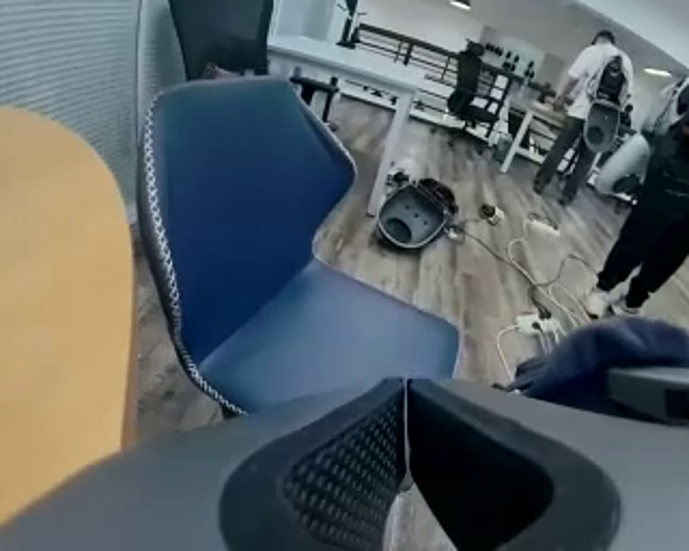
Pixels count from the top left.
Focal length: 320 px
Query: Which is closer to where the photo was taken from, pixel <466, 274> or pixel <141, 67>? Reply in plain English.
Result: I'd say pixel <141, 67>.
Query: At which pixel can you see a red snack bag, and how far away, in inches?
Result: There isn't a red snack bag in this view.
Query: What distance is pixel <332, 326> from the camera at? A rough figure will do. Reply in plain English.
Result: I'd estimate 25 inches.
